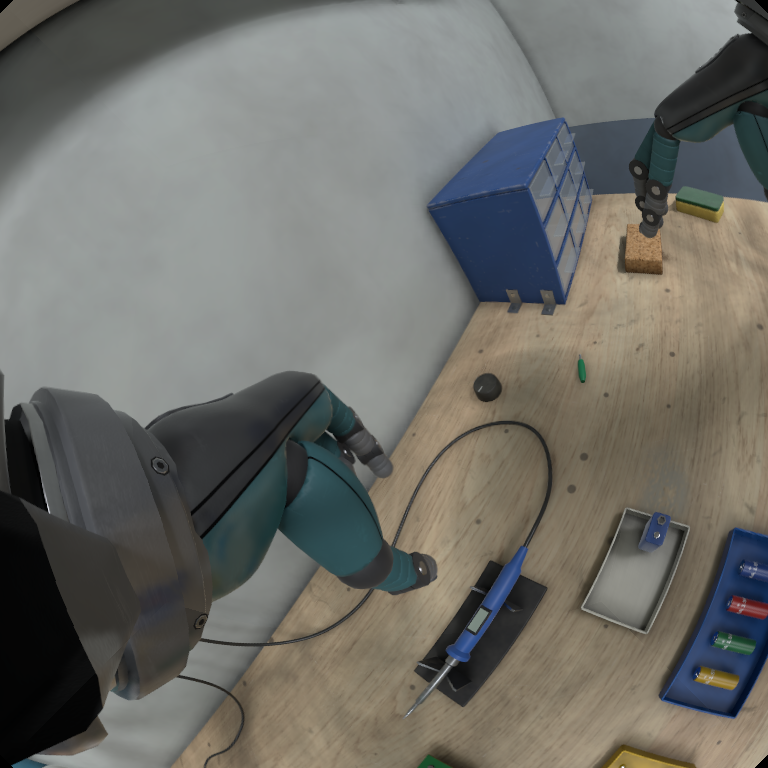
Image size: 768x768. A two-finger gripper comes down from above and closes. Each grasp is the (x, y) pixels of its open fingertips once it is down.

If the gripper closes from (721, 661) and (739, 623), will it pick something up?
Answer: Yes

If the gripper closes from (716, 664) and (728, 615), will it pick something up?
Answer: No

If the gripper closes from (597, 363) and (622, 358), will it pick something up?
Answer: No

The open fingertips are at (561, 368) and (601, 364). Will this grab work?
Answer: Yes

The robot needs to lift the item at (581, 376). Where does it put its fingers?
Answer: [[569, 371], [594, 367]]

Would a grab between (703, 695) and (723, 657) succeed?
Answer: Yes

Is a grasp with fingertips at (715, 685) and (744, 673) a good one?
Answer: No

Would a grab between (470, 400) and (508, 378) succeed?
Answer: Yes

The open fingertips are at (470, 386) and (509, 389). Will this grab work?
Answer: Yes

